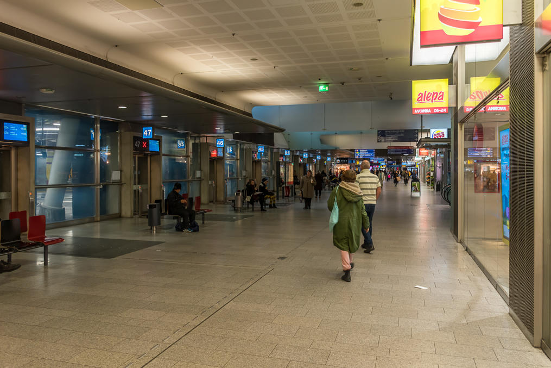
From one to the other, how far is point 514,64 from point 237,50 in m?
6.81

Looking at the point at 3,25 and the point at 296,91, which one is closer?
the point at 3,25

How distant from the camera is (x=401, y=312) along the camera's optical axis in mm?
4785

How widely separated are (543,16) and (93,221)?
13.2 meters

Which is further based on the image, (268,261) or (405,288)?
(268,261)

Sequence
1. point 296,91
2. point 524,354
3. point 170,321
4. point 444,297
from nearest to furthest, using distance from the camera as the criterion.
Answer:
point 524,354, point 170,321, point 444,297, point 296,91

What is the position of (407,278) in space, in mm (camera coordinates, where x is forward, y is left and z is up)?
(6340, -1975, -1414)

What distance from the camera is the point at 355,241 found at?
20.2 ft

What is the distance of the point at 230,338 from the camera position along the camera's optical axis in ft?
13.3

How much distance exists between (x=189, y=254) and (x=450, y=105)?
274 inches

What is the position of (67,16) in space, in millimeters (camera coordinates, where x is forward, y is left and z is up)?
(7793, 3836, 3077)

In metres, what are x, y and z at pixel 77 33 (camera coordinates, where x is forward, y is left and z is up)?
(8.65, 4.05, 3.07)

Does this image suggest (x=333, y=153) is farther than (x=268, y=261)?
Yes

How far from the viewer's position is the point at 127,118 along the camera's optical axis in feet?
44.8

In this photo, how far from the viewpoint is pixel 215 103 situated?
14570 millimetres

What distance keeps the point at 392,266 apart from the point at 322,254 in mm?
1467

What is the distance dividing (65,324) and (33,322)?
15.8 inches

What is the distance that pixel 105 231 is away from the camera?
1132 cm

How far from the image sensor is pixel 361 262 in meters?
7.48

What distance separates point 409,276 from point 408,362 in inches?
120

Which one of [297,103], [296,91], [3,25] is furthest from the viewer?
[297,103]

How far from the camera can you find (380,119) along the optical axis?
75.4 ft

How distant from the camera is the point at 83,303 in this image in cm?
516
